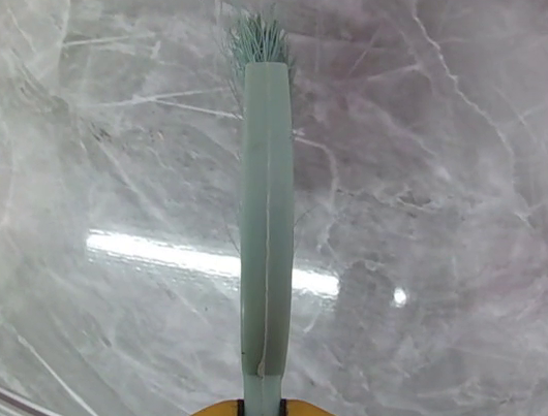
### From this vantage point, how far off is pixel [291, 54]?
214 millimeters

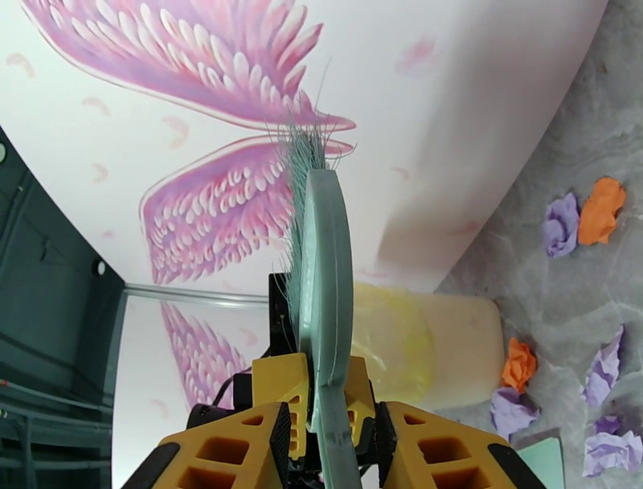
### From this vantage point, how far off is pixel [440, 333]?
462 millimeters

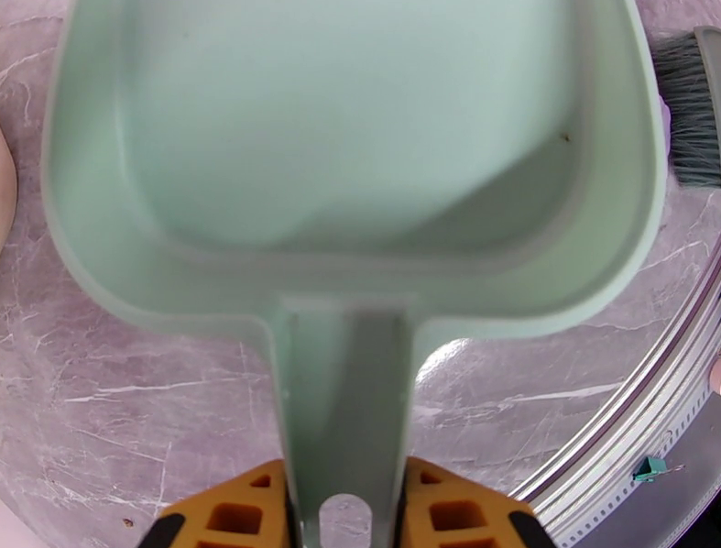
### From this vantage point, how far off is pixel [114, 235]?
74 millimeters

